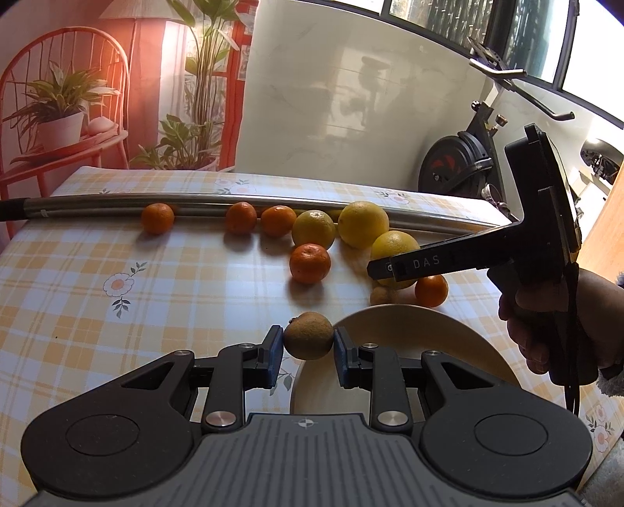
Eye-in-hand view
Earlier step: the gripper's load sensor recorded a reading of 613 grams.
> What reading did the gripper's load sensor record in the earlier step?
The load sensor recorded a reading of 613 grams.
> Kindly provide the distance between the table at 78,296 and the small brown fruit at 308,335. Reply in plain English.
From the table at 78,296 to the small brown fruit at 308,335 it is 22.0 cm.
> Depth of the table at 78,296 from the viewer? Reply in plain English.
The camera is separated from the table at 78,296 by 20.6 cm.
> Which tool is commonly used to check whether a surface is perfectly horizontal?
A spirit level.
> Report the depth value at the spot at 506,279. Reply in plain English.
From where the picture was taken, the spot at 506,279 is about 15.5 cm away.
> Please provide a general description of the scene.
A black gripper holds a small brown fruit near a pale plate on a table covered with a checked, flowered cloth. Orange and yellow fruits lie beside a long metal pole, and a hand on the right holds a black handheld device. An exercise bike and a wall picture of potted plants and a red chair are visible in the background.
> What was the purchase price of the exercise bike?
The price of the exercise bike cannot be determined from the photo.
> Which one is closer to the lens, the cream plate at 437,335 or the small brown fruit at 308,335, in this image? Reply in plain English.
From the camera's viewpoint, the closer of the cream plate at 437,335 and the small brown fruit at 308,335 is the small brown fruit.
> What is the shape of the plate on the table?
The plate is round.
